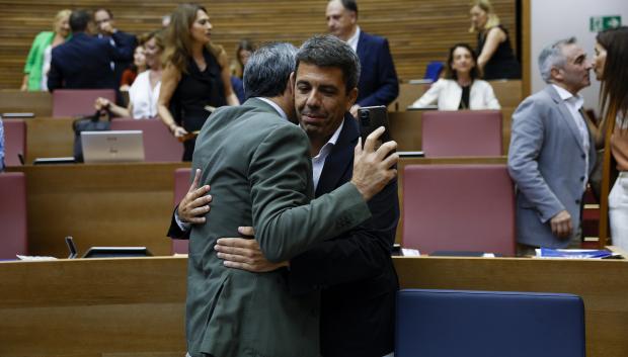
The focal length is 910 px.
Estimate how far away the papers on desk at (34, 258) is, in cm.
259.3
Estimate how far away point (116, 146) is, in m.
4.36
